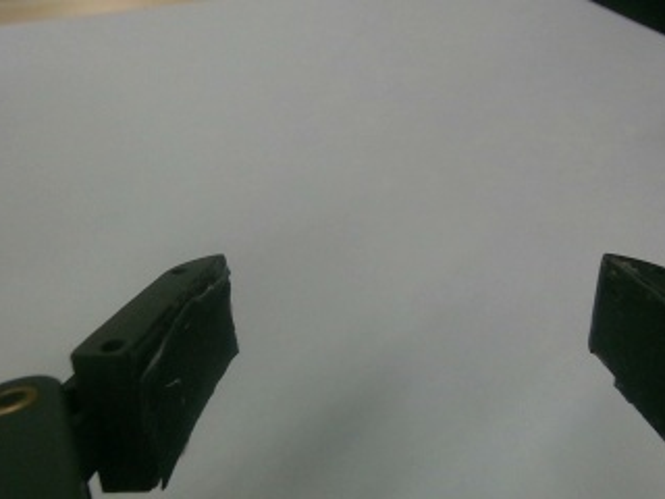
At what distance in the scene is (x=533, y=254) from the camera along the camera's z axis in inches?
7.94

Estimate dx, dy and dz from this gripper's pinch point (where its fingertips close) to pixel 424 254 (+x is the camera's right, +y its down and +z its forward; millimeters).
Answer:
(22, -5, 85)

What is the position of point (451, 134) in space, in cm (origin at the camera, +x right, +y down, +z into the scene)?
(7.1, -6.8, 26.1)

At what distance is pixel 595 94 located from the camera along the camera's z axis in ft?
1.01

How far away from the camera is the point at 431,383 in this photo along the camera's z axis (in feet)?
0.52

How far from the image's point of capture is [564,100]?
298mm

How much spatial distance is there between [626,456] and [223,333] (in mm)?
142

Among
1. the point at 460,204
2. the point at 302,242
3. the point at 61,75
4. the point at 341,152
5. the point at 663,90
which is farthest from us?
the point at 663,90

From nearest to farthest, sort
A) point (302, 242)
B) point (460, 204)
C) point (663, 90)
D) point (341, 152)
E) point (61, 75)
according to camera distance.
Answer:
point (302, 242)
point (460, 204)
point (341, 152)
point (61, 75)
point (663, 90)

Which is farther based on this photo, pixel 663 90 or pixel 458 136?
pixel 663 90

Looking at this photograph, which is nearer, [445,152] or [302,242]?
[302,242]

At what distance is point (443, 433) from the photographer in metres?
0.15

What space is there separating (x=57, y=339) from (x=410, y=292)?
12.9 centimetres

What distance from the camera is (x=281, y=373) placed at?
0.16m

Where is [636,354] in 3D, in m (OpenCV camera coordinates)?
(0.055, 0.019, 0.077)

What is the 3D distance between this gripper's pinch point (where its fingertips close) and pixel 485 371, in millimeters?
73

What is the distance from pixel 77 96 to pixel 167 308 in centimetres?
23.3

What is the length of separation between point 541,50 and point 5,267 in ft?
1.23

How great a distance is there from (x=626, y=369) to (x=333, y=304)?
11.2 centimetres

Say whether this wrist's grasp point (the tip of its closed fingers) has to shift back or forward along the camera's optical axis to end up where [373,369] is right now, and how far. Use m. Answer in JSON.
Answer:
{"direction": "forward", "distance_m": 0.048}

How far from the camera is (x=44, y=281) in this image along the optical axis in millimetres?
177

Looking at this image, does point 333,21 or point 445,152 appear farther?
point 333,21

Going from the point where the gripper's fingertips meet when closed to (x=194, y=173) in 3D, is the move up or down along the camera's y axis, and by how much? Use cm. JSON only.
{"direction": "up", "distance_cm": 4.4}

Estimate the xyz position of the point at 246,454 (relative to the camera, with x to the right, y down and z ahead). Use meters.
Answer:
(-0.026, 0.063, 0.140)

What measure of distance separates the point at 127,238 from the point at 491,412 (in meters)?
0.16

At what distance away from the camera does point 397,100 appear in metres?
0.28

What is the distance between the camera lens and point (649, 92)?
317mm
